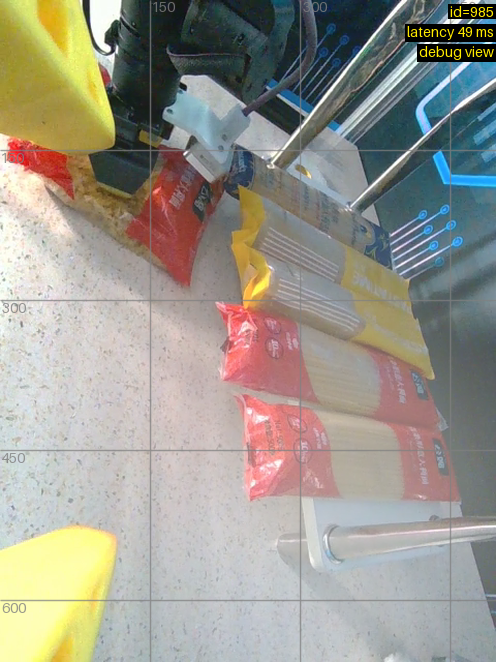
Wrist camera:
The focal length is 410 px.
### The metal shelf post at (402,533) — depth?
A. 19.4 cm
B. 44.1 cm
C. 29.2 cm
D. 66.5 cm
C

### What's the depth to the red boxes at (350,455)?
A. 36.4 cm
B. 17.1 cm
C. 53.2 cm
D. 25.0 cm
A

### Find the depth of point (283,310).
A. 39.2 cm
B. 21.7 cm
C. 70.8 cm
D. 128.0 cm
A

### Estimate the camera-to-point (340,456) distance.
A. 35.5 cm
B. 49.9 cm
A

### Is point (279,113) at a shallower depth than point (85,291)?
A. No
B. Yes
A

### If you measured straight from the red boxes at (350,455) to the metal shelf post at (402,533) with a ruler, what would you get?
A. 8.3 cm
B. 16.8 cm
A

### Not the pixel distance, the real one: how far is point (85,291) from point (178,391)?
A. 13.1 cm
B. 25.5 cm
A

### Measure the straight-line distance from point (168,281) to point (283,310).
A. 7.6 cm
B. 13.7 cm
B

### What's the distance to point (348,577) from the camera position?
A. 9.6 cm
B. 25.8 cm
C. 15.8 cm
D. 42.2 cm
D

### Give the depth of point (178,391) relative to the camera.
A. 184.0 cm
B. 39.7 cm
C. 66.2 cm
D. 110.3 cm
B

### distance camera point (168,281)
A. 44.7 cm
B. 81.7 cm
A

